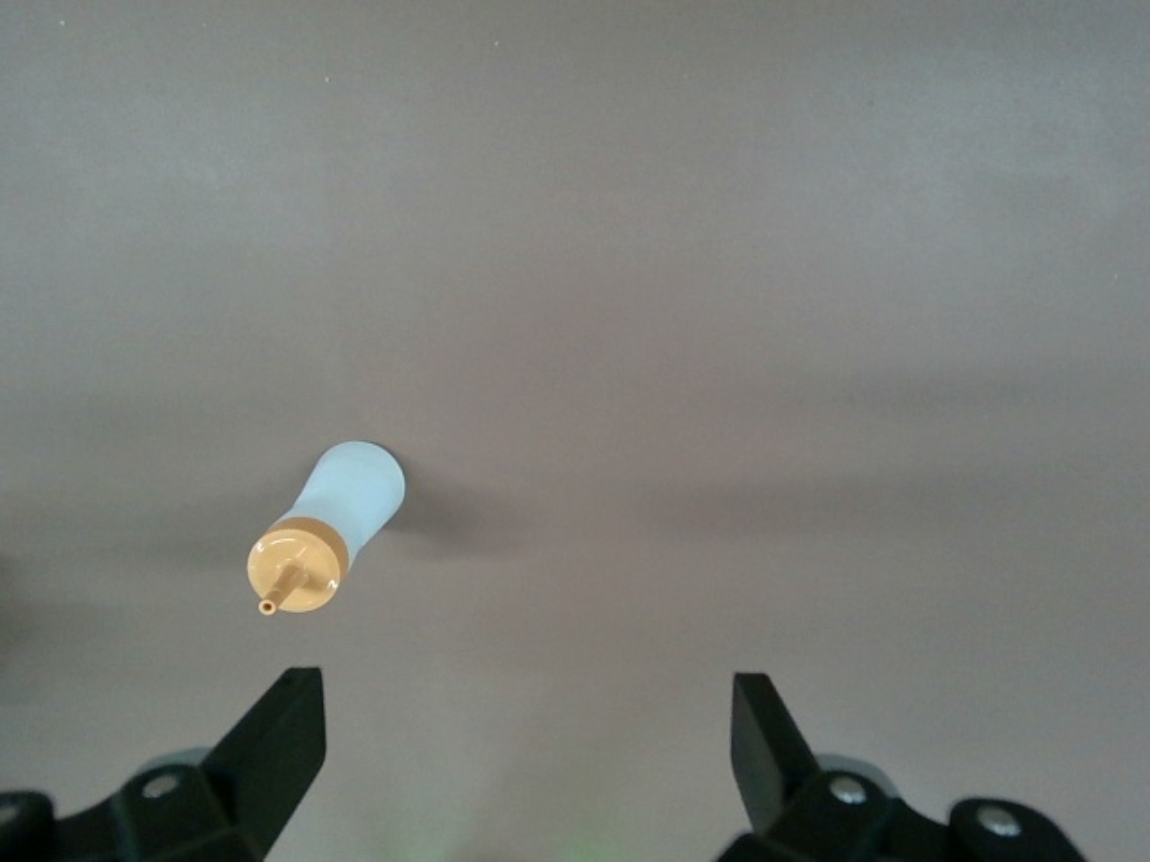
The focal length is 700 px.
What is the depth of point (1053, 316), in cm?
51.9
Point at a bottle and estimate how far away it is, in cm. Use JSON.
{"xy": [300, 561], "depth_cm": 39.2}
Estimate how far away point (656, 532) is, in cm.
56.0
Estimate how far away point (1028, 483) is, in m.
0.553
